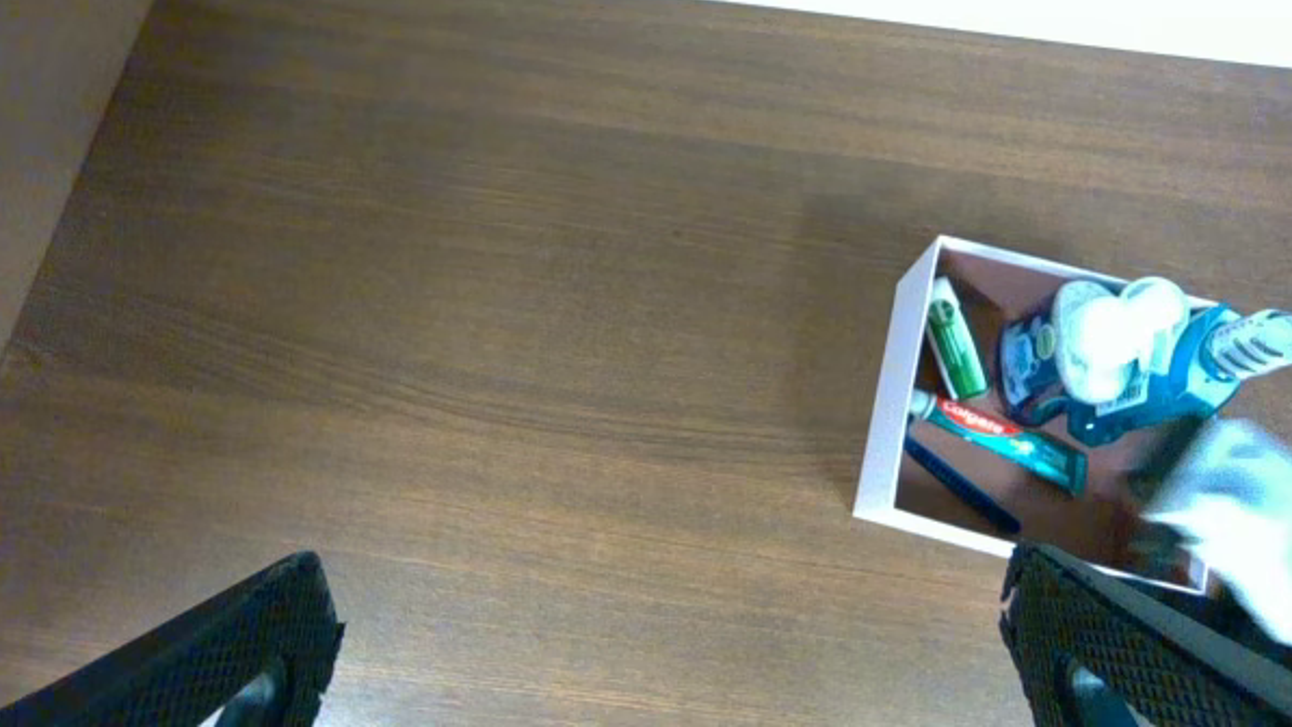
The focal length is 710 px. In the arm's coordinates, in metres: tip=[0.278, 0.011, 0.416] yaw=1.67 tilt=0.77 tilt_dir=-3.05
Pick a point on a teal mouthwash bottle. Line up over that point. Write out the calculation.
Teal mouthwash bottle: at (1232, 349)
Where the gripper would land: (677, 569)
Error right in the picture ≈ 0.302 m
Error up in the picture ≈ 0.116 m
Picture right, in the arm's axes = (cos(yaw), sin(yaw)) = (cos(1.67), sin(1.67)) = (-0.099, 0.995)
Picture up, in the arm's axes = (-sin(yaw), cos(yaw)) = (-0.995, -0.099)
Move = error right · picture right + error up · picture up = 0.302 · (-0.099, 0.995) + 0.116 · (-0.995, -0.099) = (-0.145, 0.289) m
Goal = tip + move = (0.278, 0.011) + (-0.145, 0.289) = (0.133, 0.300) m
Distance to move = √((-0.145)² + 0.289²) = 0.323 m
Already lined up (within 0.02 m)? 0.323 ≥ 0.02, so no
